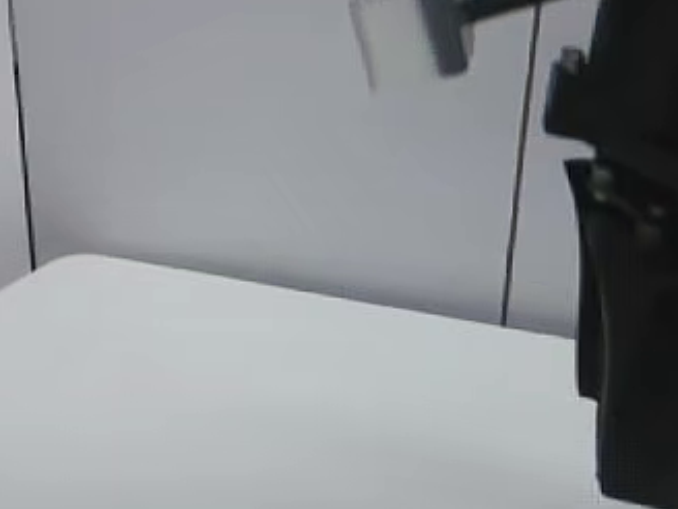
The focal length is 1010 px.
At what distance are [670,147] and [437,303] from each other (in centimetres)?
48.7

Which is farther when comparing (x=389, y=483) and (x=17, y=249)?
(x=17, y=249)

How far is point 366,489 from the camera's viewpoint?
515 millimetres

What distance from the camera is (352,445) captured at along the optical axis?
0.552 meters

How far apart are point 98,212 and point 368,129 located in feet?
0.806

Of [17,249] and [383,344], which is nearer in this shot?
[383,344]

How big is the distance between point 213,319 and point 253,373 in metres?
0.085

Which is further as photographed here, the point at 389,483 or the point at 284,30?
the point at 284,30

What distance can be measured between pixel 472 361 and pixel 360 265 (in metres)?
0.126

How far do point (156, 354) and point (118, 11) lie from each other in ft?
0.875

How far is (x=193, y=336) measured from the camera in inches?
26.53

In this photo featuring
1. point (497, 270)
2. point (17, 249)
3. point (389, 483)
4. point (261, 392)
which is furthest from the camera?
point (17, 249)

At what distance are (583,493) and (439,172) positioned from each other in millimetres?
255

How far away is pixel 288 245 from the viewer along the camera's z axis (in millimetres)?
758

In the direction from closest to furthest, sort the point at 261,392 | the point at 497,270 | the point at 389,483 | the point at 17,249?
the point at 389,483
the point at 261,392
the point at 497,270
the point at 17,249

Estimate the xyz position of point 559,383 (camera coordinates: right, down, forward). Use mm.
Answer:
(132, 79, 629)

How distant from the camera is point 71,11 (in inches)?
29.97

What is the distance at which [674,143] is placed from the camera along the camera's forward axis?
0.245 metres

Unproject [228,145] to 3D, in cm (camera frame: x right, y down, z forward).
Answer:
(-8.2, -8.0, 74.9)

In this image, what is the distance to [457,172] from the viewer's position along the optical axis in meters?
0.692

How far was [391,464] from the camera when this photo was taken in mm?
536

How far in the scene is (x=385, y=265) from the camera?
735mm

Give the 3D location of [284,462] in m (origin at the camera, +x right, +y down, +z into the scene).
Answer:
(-0.029, 0.110, 0.535)
